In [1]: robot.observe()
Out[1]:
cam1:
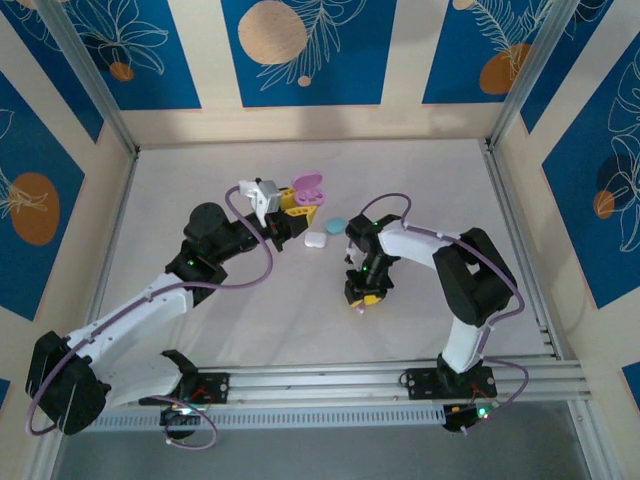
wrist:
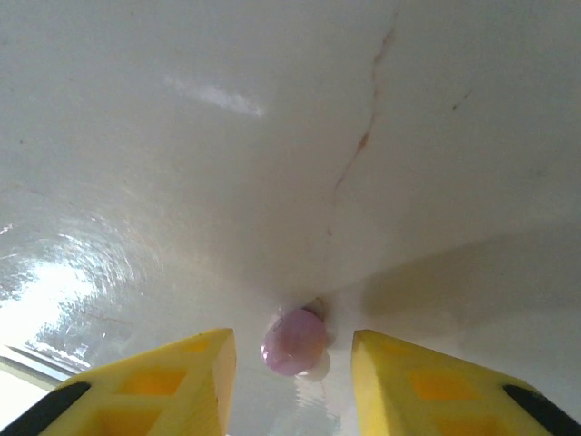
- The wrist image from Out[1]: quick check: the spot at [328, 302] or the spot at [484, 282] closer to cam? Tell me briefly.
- The spot at [484, 282], by the look of it.
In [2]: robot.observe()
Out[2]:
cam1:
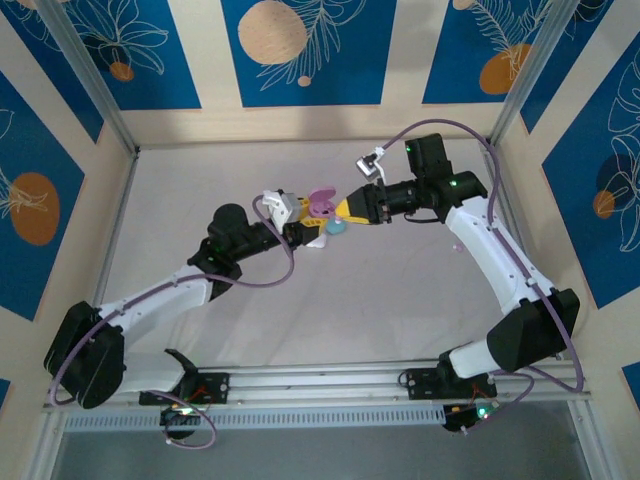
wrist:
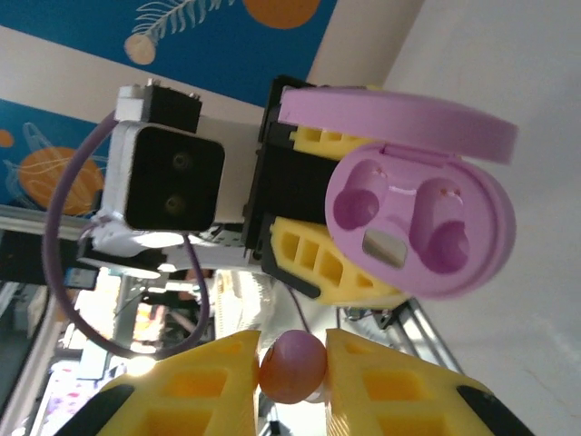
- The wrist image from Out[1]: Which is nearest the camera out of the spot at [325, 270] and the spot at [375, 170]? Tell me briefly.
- The spot at [375, 170] is nearer.
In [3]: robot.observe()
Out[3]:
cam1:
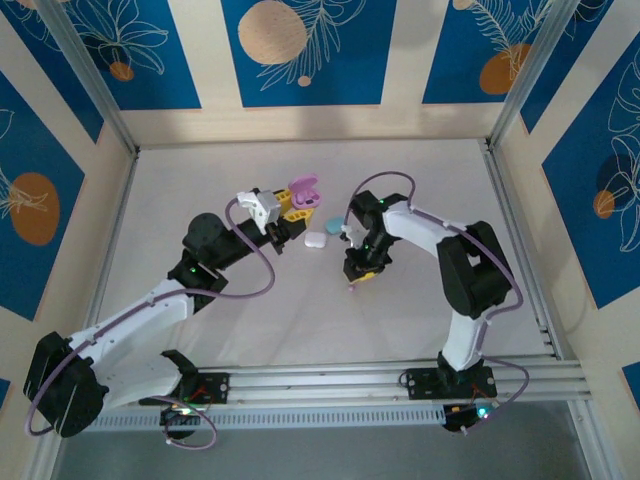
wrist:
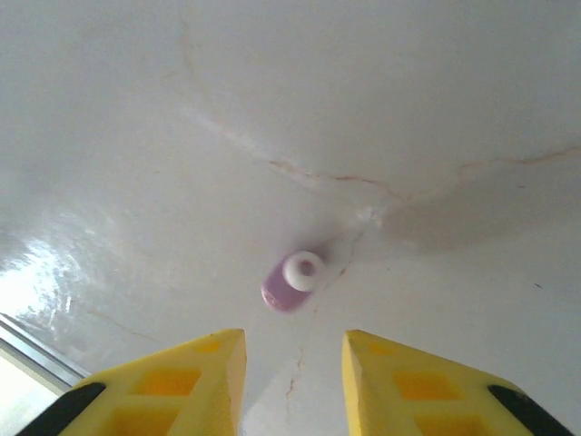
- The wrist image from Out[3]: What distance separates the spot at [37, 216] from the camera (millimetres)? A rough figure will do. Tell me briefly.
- About 176 millimetres.
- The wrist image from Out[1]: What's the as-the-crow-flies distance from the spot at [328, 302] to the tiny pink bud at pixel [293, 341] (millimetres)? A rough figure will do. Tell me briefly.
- 15 millimetres
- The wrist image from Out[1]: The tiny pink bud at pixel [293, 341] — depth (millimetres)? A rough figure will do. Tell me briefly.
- It's roughly 98 millimetres from the lens.
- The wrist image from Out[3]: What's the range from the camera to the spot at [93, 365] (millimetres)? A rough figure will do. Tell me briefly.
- It's roughly 239 millimetres from the lens.
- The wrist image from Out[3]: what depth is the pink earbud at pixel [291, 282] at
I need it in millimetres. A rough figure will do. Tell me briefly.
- I'd estimate 122 millimetres.
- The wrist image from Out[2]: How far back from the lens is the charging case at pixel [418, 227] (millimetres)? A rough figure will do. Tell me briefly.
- 100 millimetres, roughly.
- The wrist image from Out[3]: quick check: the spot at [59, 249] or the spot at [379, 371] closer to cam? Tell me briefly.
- The spot at [379, 371] is nearer the lens.
